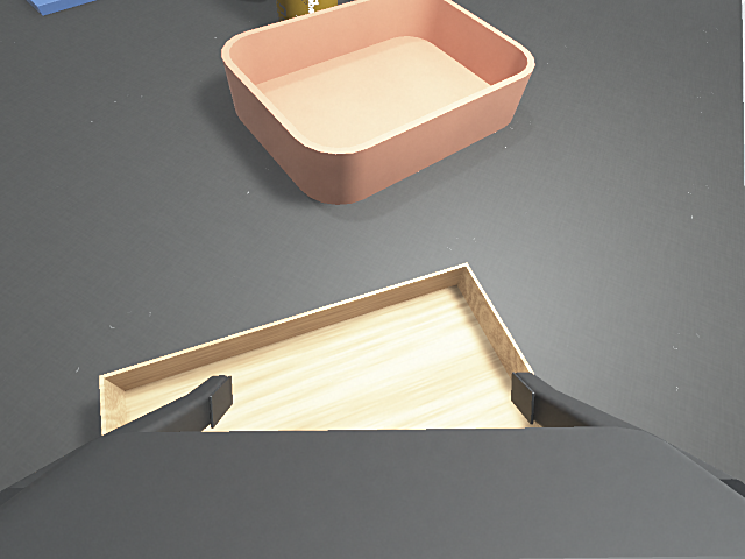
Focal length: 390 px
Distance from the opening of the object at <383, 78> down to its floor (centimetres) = 5
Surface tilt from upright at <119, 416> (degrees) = 0
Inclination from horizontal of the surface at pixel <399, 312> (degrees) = 0
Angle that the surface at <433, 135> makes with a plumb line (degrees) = 0
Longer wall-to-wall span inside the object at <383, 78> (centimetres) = 23
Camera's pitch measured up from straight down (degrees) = 32
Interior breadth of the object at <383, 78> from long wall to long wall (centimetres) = 17
